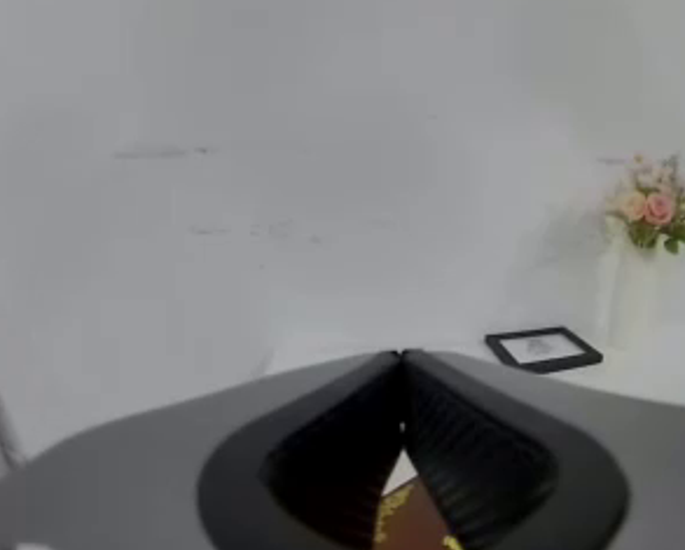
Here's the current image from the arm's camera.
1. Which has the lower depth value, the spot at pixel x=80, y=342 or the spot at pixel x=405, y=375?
The spot at pixel x=405, y=375
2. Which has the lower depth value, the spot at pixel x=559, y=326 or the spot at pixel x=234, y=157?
The spot at pixel x=234, y=157
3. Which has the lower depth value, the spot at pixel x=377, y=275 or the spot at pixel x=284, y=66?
The spot at pixel x=284, y=66
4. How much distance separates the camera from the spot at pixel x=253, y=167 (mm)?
477 millimeters
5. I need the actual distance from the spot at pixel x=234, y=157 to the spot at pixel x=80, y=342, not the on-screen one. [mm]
426 millimeters
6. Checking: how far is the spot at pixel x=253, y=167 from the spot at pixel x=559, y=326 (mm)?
568 millimeters
